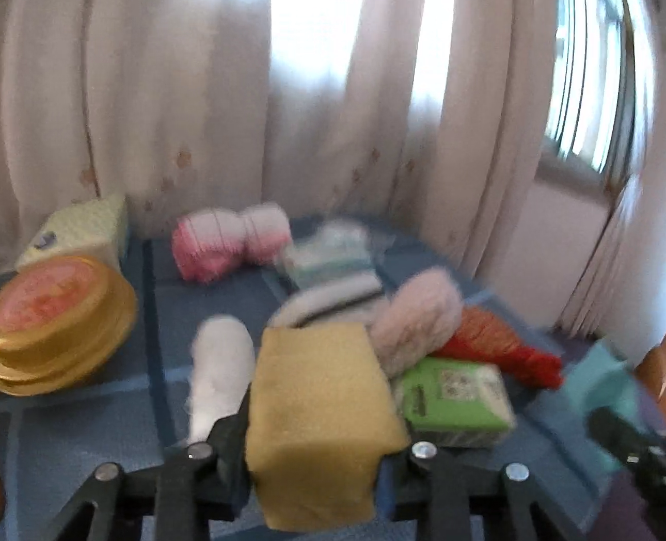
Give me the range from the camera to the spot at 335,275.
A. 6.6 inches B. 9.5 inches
A.
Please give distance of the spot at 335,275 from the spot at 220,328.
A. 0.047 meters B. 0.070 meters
B.
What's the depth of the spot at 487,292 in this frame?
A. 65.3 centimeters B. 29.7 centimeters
B.
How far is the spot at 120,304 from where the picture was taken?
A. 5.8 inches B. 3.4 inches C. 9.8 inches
A.
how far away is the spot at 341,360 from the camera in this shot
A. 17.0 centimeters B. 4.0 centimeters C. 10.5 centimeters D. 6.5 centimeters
C.
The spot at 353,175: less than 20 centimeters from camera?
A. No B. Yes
A.
